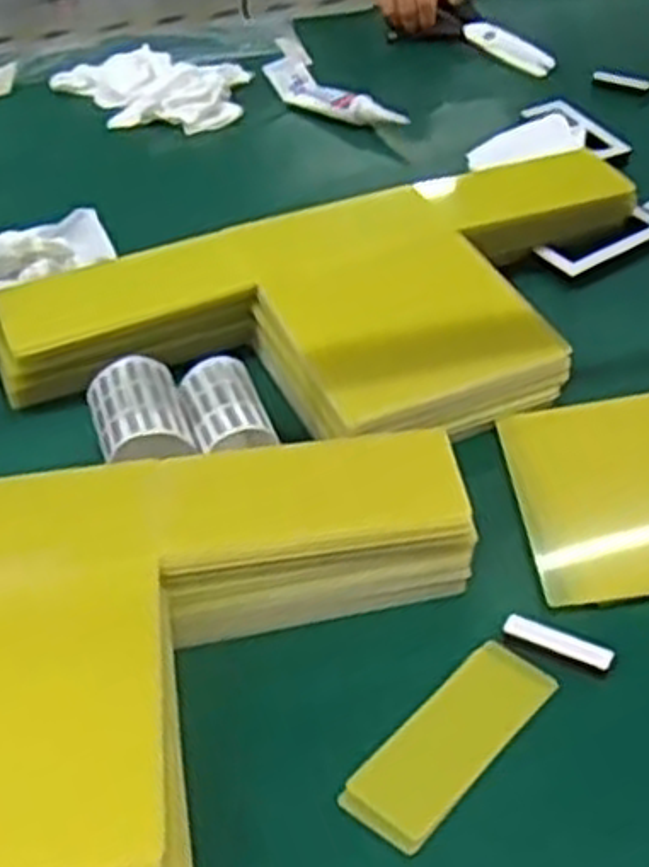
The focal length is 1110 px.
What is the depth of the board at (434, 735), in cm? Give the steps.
Edges: (520, 656), (370, 831)
True size: about 10.0 cm
Size in pixels = sqrt((520 - 370)^2 + (831 - 656)^2) = 230 px
Distance from the camera = focal length * true size / size in pixels = 1110 * 10.0 / 230 = 48.3 cm
